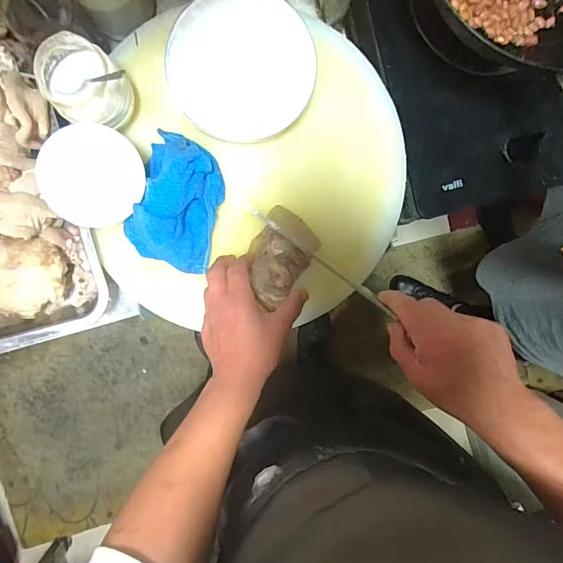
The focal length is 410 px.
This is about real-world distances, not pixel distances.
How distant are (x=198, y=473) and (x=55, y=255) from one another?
1.073 ft

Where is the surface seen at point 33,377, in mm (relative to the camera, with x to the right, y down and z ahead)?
(-789, 303, 1297)

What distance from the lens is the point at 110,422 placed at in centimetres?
134.4

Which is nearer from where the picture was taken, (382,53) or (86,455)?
(382,53)

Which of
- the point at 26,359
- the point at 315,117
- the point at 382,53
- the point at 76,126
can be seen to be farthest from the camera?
the point at 26,359

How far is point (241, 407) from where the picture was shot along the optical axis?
1.307 feet

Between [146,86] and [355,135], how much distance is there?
269 mm

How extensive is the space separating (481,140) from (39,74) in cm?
57.3

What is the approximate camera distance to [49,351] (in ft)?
4.211

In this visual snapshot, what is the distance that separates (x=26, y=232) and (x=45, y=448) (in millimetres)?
1146

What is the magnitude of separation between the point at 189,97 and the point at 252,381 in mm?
343

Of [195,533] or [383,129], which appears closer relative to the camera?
[195,533]

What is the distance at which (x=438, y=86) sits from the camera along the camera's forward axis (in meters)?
0.595

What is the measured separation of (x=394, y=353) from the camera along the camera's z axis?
1.306 feet

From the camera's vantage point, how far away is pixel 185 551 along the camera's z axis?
0.318m

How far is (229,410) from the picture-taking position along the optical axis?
38.8cm

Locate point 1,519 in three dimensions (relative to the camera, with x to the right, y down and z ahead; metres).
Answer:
(-0.912, 0.776, 1.331)

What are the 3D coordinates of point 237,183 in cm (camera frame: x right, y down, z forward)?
(-5.6, -12.5, 52.0)

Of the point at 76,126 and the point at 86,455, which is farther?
the point at 86,455

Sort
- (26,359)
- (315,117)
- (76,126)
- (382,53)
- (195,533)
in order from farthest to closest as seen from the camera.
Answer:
(26,359), (382,53), (315,117), (76,126), (195,533)

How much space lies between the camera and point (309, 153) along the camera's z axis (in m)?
0.518

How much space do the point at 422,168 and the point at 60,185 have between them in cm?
48.2

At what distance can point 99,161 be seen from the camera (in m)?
0.460
